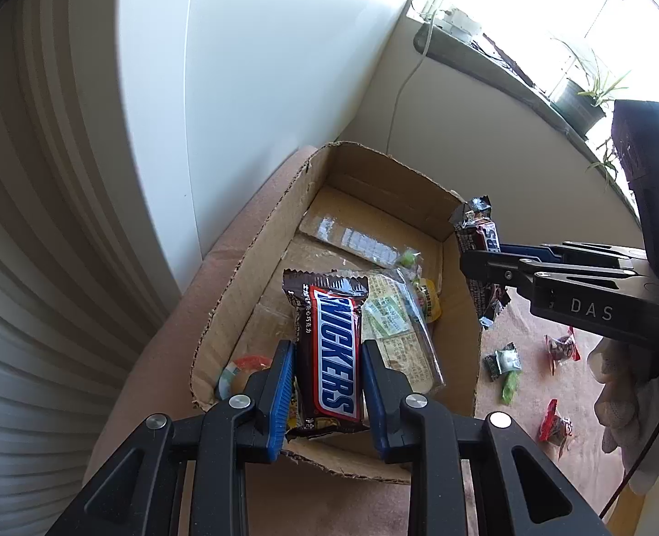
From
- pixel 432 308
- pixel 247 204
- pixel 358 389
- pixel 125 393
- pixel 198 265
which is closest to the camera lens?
pixel 358 389

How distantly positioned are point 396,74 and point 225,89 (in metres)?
0.575

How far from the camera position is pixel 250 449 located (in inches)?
2.43

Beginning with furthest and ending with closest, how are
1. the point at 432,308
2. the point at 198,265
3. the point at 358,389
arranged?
the point at 432,308, the point at 198,265, the point at 358,389

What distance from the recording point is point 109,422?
0.446ft

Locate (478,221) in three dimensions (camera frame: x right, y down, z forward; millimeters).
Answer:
(95, -30, 160)

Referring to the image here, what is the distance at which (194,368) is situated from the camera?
122 mm

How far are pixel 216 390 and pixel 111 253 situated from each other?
0.158 m

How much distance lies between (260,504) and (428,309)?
8.07 inches

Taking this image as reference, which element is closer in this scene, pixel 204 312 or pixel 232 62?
pixel 232 62

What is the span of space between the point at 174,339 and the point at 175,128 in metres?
0.145

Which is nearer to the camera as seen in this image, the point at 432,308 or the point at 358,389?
the point at 358,389

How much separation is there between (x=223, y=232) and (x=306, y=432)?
196mm

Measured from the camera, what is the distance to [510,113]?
48.7cm

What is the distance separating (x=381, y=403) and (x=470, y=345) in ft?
0.468

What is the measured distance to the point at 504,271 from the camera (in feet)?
0.429

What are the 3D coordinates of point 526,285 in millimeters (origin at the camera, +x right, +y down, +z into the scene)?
(93, 7, 109)

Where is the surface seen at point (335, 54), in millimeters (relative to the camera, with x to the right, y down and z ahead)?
(8, -253, 263)

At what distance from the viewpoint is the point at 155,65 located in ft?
0.225

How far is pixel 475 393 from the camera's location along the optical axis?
15.7cm

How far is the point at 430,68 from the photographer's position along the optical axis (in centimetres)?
48.9

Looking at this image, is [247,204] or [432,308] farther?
[247,204]

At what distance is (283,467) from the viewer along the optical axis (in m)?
0.154
